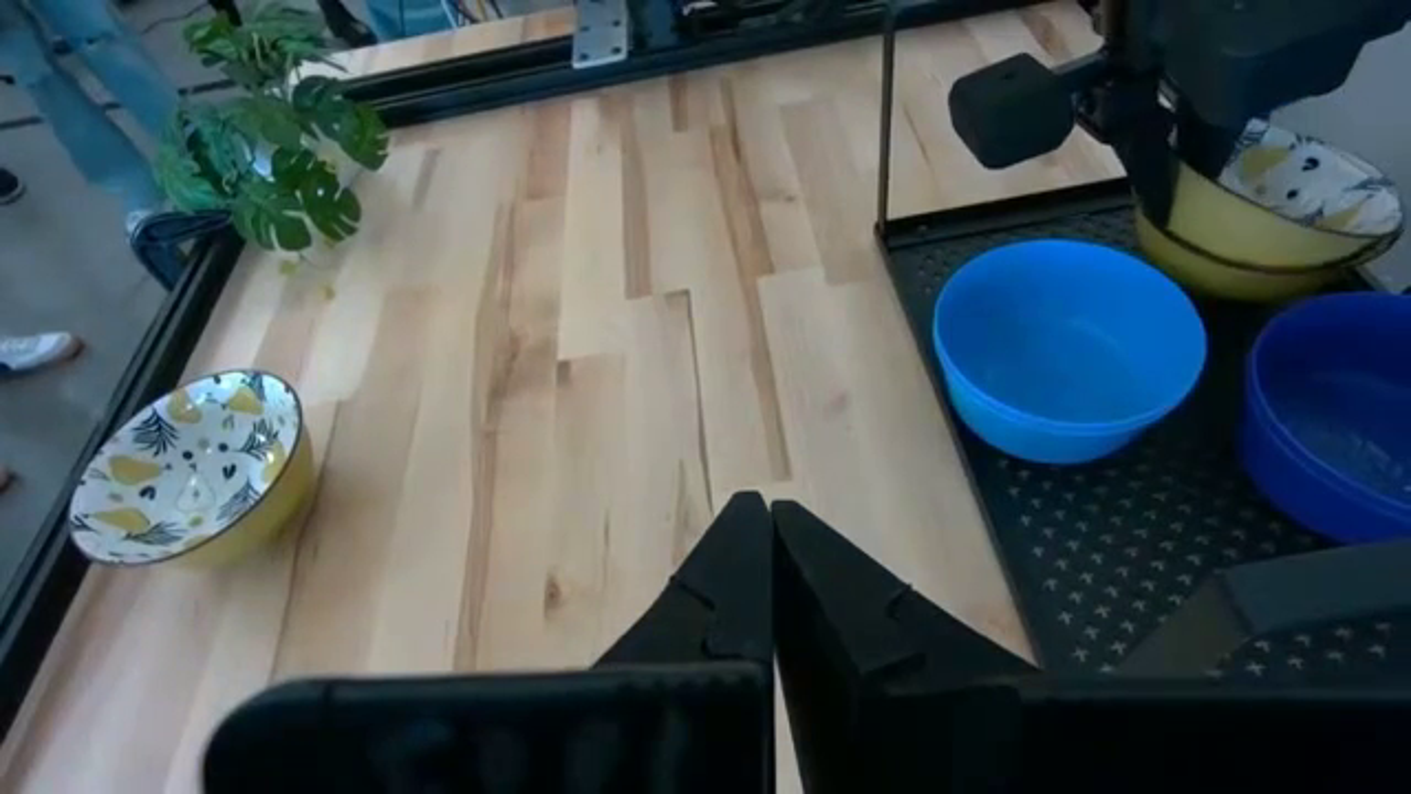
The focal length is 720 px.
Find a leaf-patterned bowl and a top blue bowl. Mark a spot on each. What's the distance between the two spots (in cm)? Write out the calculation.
Leaf-patterned bowl: at (199, 481), depth ≈ 41.2 cm
Top blue bowl: at (1070, 334), depth ≈ 38.3 cm
Gap across the image ≈ 49.9 cm
Depth gap = 41.2 − 38.3 = 2.9 cm
Total distance = √(gap across the image² + depth gap²) = √(49.9² + 2.9²) = 50.0 cm
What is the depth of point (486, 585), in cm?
36.3
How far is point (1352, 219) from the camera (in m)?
0.36
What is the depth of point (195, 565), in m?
0.35
